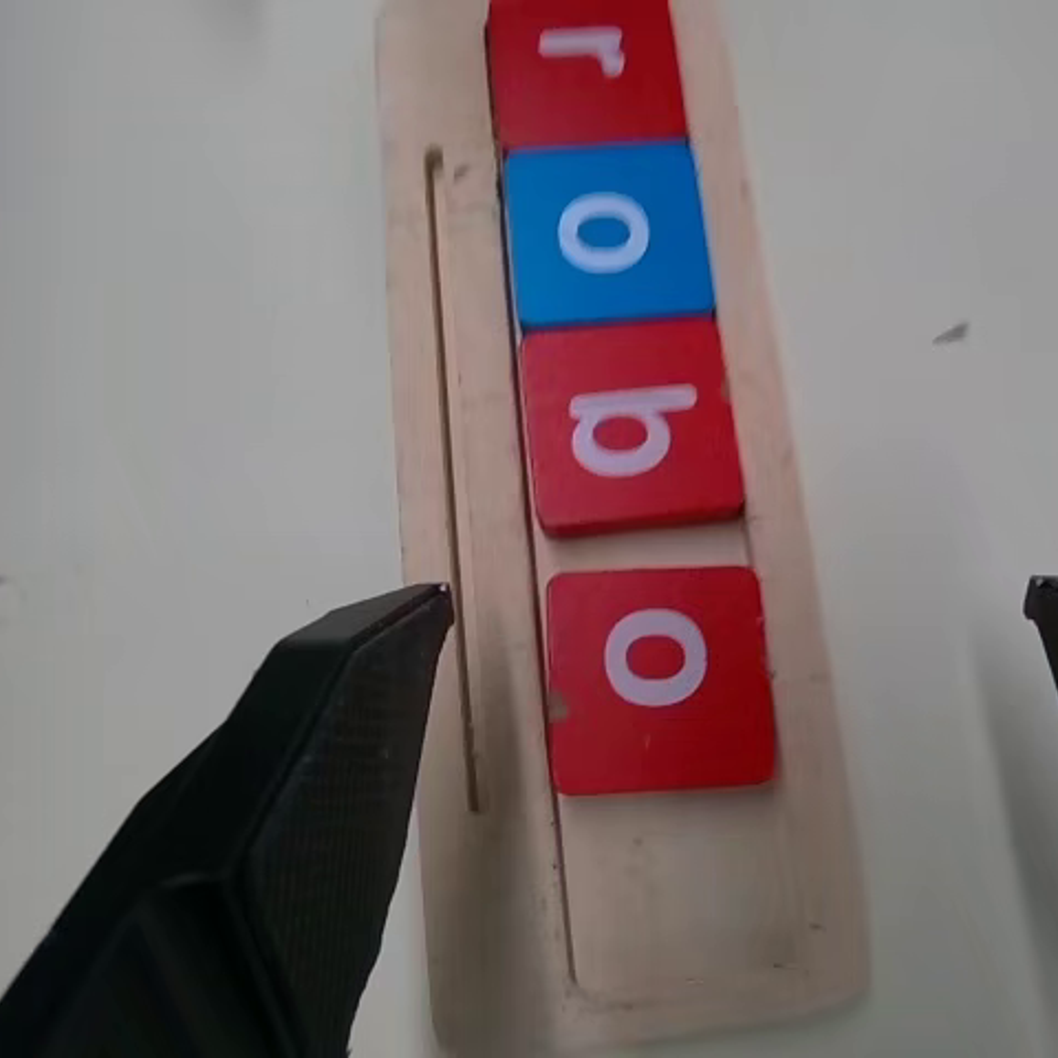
What's the red tile at <679, 717>'s width? Reply in plain English. -> The true width of the red tile at <679, 717> is 1.2 inches.
